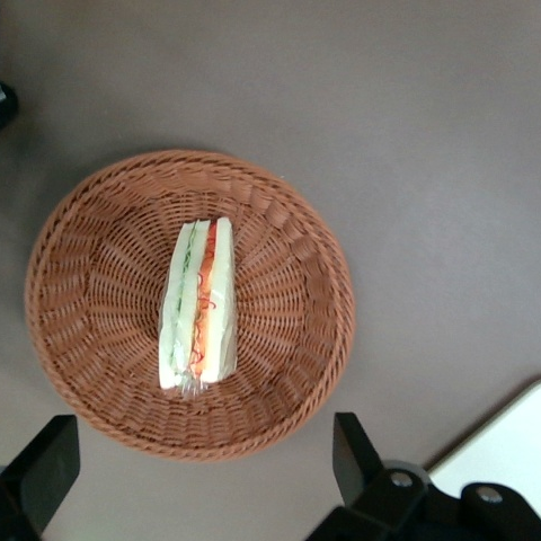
Q1. will need to grip the woven wicker basket, how wide is it
Give it in inches. Tell me briefly.
A1. Something like 11.5 inches.

